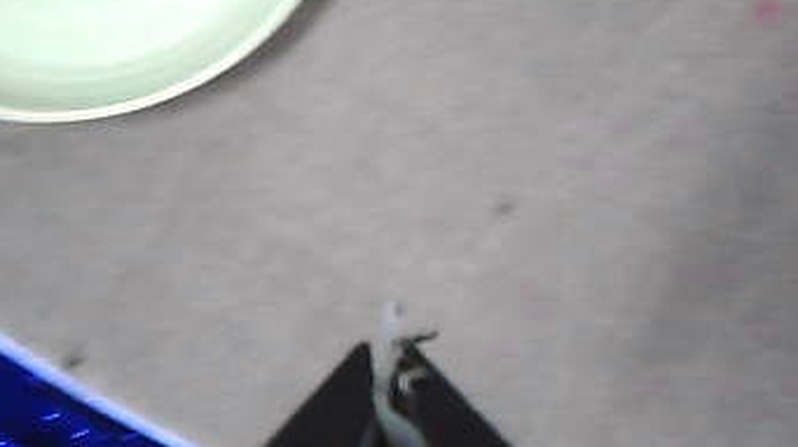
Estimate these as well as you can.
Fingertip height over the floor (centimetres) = 24.5
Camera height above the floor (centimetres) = 38.1
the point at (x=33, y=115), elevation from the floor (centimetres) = 2.0
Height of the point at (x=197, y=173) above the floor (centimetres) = 0.0
